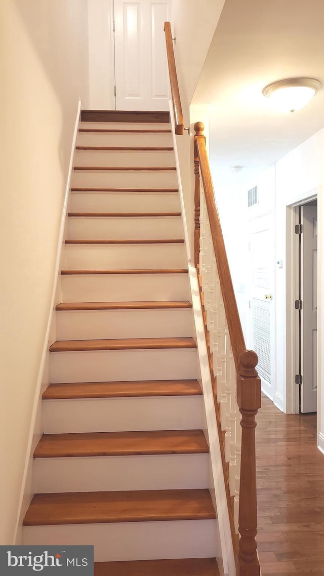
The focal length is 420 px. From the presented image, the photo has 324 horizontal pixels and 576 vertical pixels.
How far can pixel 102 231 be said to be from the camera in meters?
3.09

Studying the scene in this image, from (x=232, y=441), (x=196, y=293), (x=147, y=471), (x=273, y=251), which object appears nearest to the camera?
(x=232, y=441)

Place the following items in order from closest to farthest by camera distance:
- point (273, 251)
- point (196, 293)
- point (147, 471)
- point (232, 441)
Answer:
point (232, 441) < point (147, 471) < point (196, 293) < point (273, 251)

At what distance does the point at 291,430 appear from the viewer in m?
3.75

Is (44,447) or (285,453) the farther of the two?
(285,453)

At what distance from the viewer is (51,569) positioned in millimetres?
1491

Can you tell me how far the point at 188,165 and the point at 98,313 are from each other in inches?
46.1

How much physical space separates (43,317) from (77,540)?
3.44 ft

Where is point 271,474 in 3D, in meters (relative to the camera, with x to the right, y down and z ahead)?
(0.76, 1.30, 2.96)

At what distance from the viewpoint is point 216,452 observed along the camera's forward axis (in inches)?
73.2

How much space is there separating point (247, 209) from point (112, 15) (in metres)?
2.81

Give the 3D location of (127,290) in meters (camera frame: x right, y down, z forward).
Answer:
(-0.22, 0.02, 2.74)

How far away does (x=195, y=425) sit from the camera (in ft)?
7.04

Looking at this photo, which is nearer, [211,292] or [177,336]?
[211,292]

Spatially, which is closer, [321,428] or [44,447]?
[44,447]

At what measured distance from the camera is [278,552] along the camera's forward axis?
215 centimetres

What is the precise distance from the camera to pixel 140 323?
99.8 inches

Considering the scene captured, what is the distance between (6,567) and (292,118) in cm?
306

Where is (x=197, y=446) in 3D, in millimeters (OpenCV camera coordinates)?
(164, 726, 1944)

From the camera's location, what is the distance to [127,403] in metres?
2.13

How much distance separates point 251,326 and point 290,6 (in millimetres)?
4350

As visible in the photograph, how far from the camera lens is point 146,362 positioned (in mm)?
2322

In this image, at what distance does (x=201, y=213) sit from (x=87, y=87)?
290cm
